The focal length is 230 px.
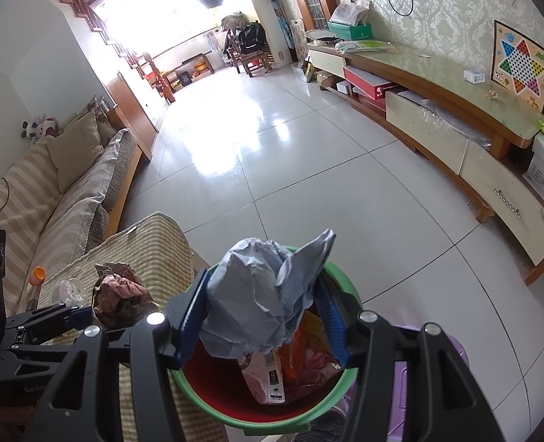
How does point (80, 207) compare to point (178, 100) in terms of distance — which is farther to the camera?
point (178, 100)

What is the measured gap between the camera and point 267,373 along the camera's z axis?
254 mm

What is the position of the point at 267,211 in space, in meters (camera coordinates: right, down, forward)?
(-0.017, -0.039, 0.957)

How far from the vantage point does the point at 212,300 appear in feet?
0.324

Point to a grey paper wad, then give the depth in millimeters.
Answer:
(264, 298), 98 millimeters

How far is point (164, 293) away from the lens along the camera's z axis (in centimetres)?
30.6

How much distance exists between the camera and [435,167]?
0.814 metres

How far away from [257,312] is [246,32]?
296.7cm

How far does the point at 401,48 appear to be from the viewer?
2.745 ft

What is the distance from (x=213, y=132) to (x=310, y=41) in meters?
1.514

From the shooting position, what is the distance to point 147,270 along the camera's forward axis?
1.059 feet

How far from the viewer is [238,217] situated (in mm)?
988

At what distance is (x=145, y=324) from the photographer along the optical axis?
0.068m

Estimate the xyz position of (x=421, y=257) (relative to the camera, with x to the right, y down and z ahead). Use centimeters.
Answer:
(49.2, 12.3, 62.9)

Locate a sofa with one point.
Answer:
(59, 190)

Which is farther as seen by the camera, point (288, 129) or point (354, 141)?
point (288, 129)

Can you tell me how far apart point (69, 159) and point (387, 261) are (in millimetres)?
1932

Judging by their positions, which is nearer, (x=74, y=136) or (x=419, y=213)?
(x=419, y=213)

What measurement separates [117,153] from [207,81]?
2.697 m
